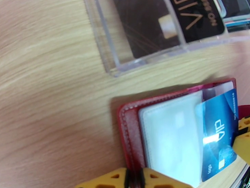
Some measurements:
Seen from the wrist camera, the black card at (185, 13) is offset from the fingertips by 2.2 centimeters to the right.
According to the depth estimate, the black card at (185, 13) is 5.1 centimeters from the camera.
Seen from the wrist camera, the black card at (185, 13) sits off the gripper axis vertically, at 9.6 centimeters up.
